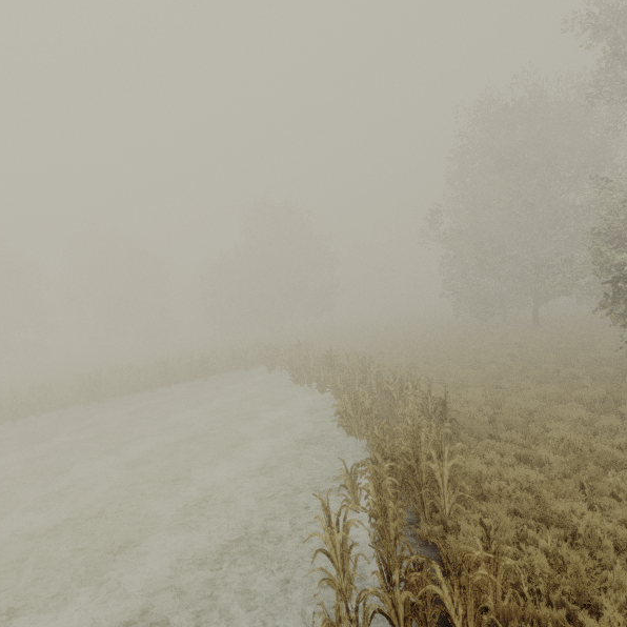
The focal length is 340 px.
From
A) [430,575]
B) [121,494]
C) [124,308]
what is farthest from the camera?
[124,308]

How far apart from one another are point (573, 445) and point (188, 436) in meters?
13.9

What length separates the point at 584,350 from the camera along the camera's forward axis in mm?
18477

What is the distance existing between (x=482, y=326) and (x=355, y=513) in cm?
2671

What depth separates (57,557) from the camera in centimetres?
807

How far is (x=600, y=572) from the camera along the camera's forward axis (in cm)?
538

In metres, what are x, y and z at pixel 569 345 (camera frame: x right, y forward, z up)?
(14.43, 19.21, -1.83)

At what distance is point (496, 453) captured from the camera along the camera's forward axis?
8778 mm

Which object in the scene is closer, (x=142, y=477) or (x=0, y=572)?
(x=0, y=572)

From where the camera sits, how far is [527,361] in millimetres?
17461

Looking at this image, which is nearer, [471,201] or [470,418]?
[470,418]

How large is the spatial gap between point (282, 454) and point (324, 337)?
23655mm

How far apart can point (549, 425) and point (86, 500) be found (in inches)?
566

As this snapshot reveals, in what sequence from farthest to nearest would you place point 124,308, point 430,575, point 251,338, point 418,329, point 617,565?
point 124,308
point 251,338
point 418,329
point 617,565
point 430,575

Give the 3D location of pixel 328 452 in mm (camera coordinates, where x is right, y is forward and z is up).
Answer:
(506, 11312, -4705)

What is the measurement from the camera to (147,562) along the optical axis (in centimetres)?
752

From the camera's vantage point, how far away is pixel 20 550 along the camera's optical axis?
27.7ft

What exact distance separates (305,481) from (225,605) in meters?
4.04

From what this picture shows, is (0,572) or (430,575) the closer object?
(430,575)

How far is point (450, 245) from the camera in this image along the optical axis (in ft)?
85.8

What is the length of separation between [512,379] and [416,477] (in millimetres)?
10227

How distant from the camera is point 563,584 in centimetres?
514
